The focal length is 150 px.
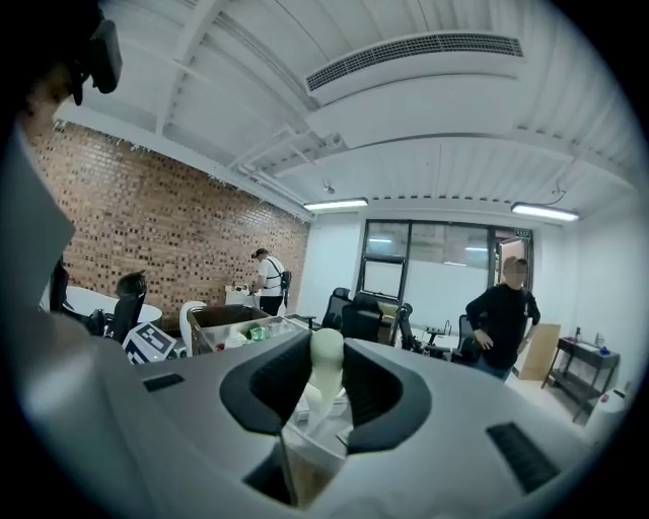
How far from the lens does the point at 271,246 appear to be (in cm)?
294.2

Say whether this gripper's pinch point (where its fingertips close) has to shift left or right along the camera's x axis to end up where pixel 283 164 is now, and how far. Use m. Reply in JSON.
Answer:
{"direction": "left", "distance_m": 0.633}

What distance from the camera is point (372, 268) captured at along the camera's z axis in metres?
3.217

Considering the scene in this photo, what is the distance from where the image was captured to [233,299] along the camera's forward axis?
217.2cm

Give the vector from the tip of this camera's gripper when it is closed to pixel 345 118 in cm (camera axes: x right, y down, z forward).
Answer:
(15.9, -110.4, 80.3)

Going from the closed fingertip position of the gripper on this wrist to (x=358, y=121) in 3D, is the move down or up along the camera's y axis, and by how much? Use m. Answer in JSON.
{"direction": "up", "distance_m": 1.089}

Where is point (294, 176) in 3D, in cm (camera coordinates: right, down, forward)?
(-54.9, -143.9, 252.2)

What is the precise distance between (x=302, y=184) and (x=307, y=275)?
2.101 m

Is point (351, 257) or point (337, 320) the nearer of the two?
point (337, 320)

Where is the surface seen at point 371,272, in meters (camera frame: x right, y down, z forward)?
(1.012, 0.334, 3.222)

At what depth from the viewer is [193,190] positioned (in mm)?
1655

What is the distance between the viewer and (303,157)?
1685mm

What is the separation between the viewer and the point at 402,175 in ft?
6.426

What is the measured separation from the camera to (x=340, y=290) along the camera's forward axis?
7.528 ft

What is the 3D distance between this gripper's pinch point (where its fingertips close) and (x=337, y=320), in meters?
2.238

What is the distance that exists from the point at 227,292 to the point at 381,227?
127.82 inches

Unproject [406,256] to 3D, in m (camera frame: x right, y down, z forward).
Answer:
(1.604, 0.002, 2.807)

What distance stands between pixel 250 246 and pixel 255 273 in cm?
50.0

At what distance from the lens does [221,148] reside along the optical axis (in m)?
1.674

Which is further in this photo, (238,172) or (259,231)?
(259,231)

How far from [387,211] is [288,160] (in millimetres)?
2122

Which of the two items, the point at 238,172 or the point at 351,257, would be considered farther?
the point at 351,257

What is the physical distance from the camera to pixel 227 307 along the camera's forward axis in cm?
82.0

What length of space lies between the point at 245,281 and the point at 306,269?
1.583 m

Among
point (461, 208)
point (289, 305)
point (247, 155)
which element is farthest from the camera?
point (289, 305)

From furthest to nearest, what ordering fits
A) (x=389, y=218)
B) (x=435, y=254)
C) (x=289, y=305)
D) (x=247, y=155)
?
(x=289, y=305) > (x=389, y=218) > (x=435, y=254) > (x=247, y=155)

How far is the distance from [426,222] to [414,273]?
1.048m
